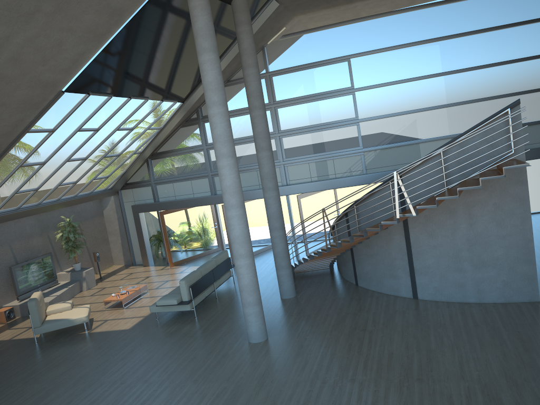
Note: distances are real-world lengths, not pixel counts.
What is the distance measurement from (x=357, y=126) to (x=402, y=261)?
17.9 feet

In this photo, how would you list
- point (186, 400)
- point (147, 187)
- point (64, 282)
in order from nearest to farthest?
point (186, 400) < point (64, 282) < point (147, 187)

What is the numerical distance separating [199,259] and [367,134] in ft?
24.0

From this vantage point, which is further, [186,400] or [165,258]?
[165,258]

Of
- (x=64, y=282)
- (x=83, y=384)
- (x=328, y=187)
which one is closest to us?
(x=83, y=384)

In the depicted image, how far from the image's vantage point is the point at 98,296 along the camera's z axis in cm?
1398

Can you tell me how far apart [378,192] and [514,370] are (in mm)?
4308

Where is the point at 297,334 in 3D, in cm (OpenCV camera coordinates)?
(52, 247, 879)

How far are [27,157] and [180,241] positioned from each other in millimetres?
6930

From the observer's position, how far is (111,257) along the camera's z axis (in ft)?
59.2

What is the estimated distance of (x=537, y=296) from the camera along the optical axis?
8440 millimetres

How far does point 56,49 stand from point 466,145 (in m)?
7.30

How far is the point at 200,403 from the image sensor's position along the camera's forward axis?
688cm

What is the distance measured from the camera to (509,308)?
27.4 ft

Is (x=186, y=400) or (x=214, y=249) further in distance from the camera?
(x=214, y=249)

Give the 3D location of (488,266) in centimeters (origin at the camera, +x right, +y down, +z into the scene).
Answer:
(403, 118, 864)

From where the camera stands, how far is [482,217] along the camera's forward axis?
8.53 metres

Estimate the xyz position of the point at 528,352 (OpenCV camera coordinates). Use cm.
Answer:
(375, 217, 680)

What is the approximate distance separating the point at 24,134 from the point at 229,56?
5.72 metres

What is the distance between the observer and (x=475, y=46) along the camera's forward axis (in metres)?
13.1

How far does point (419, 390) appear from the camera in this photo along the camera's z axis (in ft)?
20.6

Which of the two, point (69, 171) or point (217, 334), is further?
point (69, 171)

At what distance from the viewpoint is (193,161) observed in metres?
15.6
